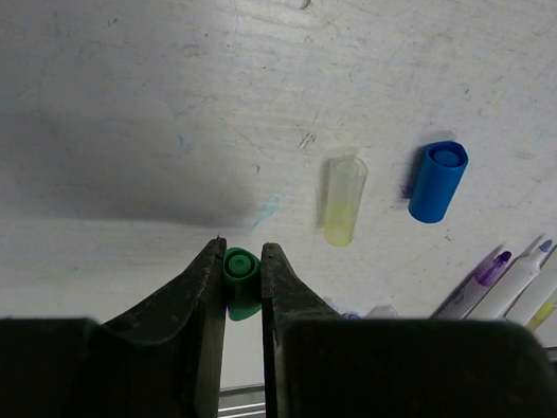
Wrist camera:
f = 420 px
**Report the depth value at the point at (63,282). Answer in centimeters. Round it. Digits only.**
16

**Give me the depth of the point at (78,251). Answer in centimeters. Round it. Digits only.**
15

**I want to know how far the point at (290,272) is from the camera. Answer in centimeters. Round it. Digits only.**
11

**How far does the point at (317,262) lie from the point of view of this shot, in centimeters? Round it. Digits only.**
20

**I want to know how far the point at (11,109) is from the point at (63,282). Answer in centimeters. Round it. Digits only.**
8

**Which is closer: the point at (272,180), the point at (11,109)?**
point at (11,109)

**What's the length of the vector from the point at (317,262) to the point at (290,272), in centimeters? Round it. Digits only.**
9

